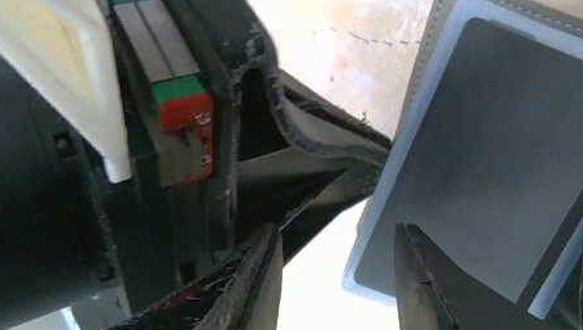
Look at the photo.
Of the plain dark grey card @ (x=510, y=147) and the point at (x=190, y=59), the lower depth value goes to the point at (x=190, y=59).
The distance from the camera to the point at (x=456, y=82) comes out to 14.6 centimeters.
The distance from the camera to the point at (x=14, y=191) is 10.4 centimeters.
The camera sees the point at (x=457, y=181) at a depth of 15.6 centimeters.
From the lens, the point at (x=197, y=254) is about 12.4 centimeters away.
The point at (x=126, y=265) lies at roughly 11.2 centimeters from the camera.
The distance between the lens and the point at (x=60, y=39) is 8.8 centimeters.
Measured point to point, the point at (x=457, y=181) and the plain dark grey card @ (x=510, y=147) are 1.8 centimeters apart.
